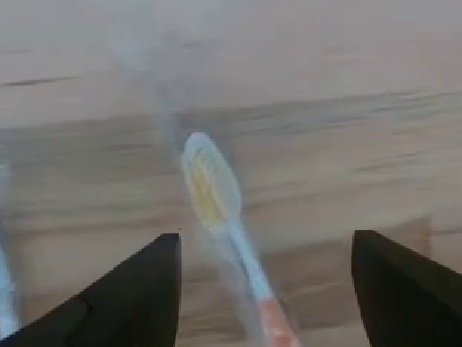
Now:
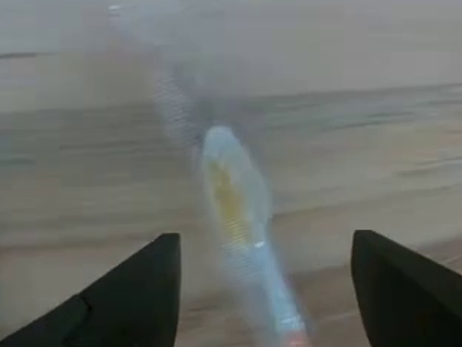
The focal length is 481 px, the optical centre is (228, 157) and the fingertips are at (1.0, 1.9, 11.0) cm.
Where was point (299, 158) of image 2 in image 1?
[267, 157]
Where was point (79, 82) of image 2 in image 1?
[89, 100]
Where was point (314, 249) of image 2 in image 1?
[286, 233]
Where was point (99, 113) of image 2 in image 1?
[104, 124]
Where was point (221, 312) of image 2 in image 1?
[210, 283]
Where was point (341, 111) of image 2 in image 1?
[300, 118]
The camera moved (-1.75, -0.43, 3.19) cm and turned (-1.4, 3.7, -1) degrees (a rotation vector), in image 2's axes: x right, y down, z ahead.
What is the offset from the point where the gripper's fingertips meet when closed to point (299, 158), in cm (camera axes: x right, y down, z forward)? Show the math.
Same point in image 1: (267, 157)
Lens distortion: small
With the camera's turn undone = (267, 157) rotated by (1.4, -3.7, 1) degrees = (236, 146)
Parallax in x = 236 − 299 = -63 px
Pixels from centre = 236 − 228 = 8 px
Depth = (focal length × move right − pixels from centre × move ahead) ÷ parallax = (481 × (-1.75) − 8 × 3.19) ÷ (-63) = (-841.75 − 25.52) ÷ (-63) = -867.27 ÷ (-63) = 13.8 cm
Right of the camera = (x − centre x) × depth ÷ focal length = (299 − 228) × 13.8 ÷ 481 = 2.0 cm
Down from the camera = (y − centre y) × depth ÷ focal length = (158 − 157) × 13.8 ÷ 481 = 0.0 cm
Offset = (right, down, depth) − fingertips = (2.0, 0.0, 13.8) − (1.0, 1.9, 11.0) = (1.0, -1.9, 2.8) cm
Between the fingers? no
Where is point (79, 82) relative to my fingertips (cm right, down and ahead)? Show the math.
Same point in image 1: (89, 100)
Lens distortion: small
With the camera's turn undone = (89, 100) rotated by (1.4, -3.7, 1) degrees = (55, 84)
Parallax in x = 55 − 79 = -24 px
Pixels from centre = 55 − 228 = -173 px
Depth = (focal length × move right − pixels from centre × move ahead) ÷ parallax = (481 × (-1.75) − (-173) × 3.19) ÷ (-24) = (-841.75 − (-551.87)) ÷ (-24) = -289.88 ÷ (-24) = 12.1 cm
Right of the camera = (x − centre x) × depth ÷ focal length = (79 − 228) × 12.1 ÷ 481 = -3.7 cm
Down from the camera = (y − centre y) × depth ÷ focal length = (82 − 157) × 12.1 ÷ 481 = -1.9 cm
Offset = (right, down, depth) − fingertips = (-3.7, -1.9, 12.1) − (1.0, 1.9, 11.0) = (-4.7, -3.8, 1.1) cm
Between the fingers? no
